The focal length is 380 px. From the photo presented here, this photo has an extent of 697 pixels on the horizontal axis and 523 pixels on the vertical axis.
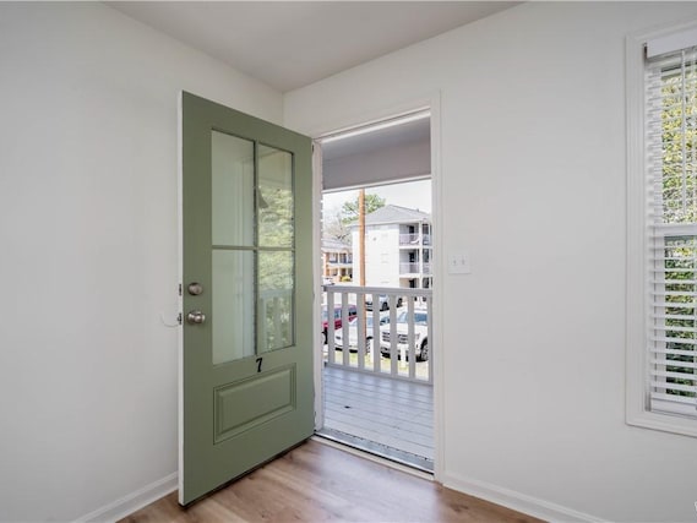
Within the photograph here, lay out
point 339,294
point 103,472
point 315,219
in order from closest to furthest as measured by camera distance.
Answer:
1. point 103,472
2. point 315,219
3. point 339,294

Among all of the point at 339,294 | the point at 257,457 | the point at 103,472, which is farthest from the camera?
the point at 339,294

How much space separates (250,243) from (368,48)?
1307 mm

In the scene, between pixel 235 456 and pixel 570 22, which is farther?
pixel 235 456

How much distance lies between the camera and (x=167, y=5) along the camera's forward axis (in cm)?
182

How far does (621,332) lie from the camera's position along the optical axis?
1.57 metres

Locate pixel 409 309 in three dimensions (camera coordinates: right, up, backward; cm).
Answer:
(62, -48, -379)

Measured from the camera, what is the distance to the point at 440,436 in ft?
6.75

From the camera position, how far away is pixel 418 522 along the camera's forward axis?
1746 millimetres

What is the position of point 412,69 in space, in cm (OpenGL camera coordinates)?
(37, 110, -216)

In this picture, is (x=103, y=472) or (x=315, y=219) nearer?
(x=103, y=472)

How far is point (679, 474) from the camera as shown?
1.46 m

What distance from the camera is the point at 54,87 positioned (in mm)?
1680

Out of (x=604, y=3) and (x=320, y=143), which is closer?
(x=604, y=3)

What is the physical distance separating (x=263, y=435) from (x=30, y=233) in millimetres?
1543

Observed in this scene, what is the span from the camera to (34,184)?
162cm

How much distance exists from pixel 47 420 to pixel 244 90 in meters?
2.06

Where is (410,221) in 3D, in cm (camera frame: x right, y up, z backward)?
(80, 51, -478)

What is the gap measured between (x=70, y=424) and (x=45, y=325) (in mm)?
457

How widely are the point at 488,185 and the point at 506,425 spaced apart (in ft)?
3.94

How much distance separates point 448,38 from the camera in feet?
6.64

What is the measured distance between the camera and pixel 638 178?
1537 mm

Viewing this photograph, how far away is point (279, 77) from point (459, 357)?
2.08 m
